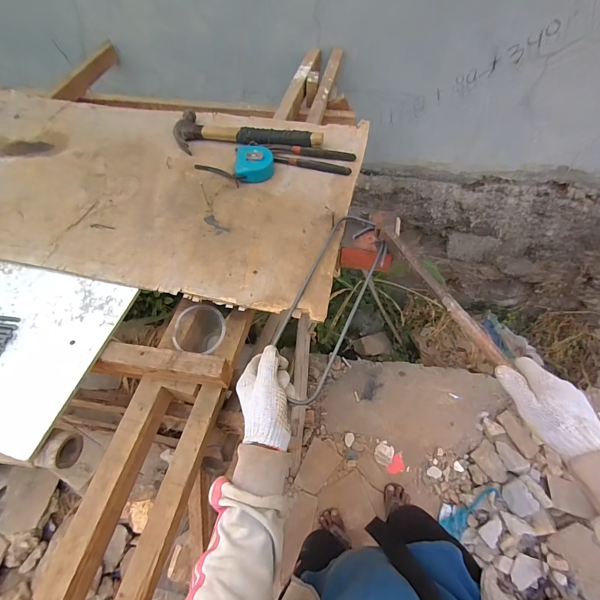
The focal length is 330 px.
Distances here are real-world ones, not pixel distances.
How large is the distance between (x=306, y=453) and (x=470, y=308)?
146.1cm

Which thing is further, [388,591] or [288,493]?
[288,493]

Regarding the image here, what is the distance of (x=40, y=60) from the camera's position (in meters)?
1.381

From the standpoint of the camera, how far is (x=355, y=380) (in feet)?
4.827

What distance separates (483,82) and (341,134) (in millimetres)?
821

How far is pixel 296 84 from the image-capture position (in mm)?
1028

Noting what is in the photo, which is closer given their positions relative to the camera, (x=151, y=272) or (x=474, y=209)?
(x=151, y=272)

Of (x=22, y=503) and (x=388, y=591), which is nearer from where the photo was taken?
(x=388, y=591)

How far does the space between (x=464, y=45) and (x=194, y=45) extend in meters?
0.982

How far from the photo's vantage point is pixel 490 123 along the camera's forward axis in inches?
50.77

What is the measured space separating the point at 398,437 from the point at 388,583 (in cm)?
100.0

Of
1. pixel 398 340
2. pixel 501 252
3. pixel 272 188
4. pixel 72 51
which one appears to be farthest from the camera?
pixel 398 340

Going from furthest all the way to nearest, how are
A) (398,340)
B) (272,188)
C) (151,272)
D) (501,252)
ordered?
(398,340)
(501,252)
(272,188)
(151,272)

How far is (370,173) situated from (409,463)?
50.44 inches

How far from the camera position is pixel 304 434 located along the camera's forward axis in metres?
1.355

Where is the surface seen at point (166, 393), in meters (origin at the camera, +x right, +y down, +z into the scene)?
(-0.220, 0.154, 0.542)

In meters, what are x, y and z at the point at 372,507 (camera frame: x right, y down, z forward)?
(0.272, 0.779, 1.229)

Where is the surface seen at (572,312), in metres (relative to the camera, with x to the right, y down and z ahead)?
(1.600, 0.074, 1.925)

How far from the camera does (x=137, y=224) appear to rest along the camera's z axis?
631 mm

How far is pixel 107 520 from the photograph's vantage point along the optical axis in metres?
0.458

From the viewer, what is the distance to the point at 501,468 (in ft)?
4.102

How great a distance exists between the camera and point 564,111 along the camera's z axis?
120.6cm

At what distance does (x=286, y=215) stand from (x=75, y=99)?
1.067 metres
